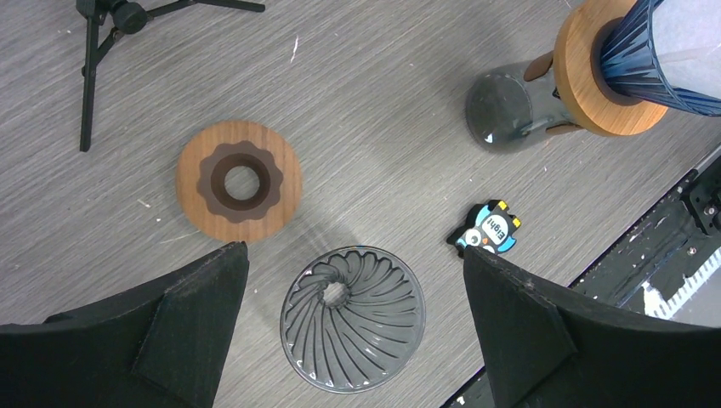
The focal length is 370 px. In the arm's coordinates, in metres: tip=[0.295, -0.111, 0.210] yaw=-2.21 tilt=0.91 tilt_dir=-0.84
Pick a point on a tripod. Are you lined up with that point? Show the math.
Tripod: at (131, 17)
Where the gripper would land, going straight down: (305, 229)
Gap right in the picture ≈ -0.125 m
Gap up in the picture ≈ 0.148 m
Picture right, in the arm's axes = (cos(yaw), sin(yaw)) = (cos(-2.21), sin(-2.21)) = (-0.597, -0.803)
Picture up, in the arm's axes = (-sin(yaw), cos(yaw)) = (0.803, -0.597)
Move = gap right · picture right + gap up · picture up = -0.125 · (-0.597, -0.803) + 0.148 · (0.803, -0.597) = (0.193, 0.012) m
Target = tip + move = (0.295, -0.111) + (0.193, 0.012) = (0.488, -0.099) m
Length of the move = √(0.193² + 0.012²) = 0.193 m
Lined up (within 0.02 m)? 0.193 ≥ 0.02, so no
